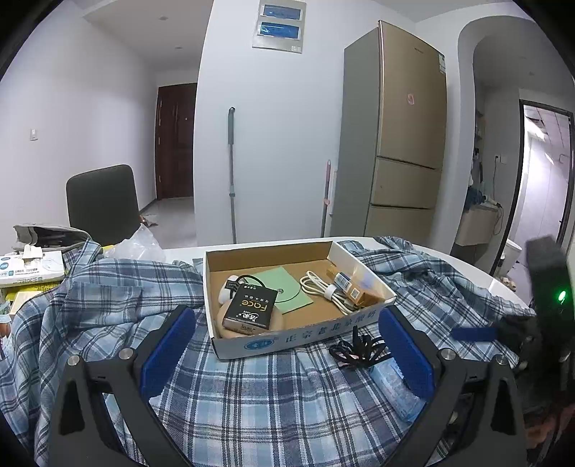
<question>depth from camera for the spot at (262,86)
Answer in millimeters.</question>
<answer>About 1097mm.</answer>
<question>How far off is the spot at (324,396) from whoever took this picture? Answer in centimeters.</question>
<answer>About 17.1cm.</answer>
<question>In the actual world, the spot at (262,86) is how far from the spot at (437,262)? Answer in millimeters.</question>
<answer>About 1320mm.</answer>
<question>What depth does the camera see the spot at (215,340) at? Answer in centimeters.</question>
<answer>About 18.7cm.</answer>
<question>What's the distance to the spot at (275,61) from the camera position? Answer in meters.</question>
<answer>About 1.035m.</answer>
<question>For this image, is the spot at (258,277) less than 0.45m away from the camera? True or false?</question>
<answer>True.</answer>
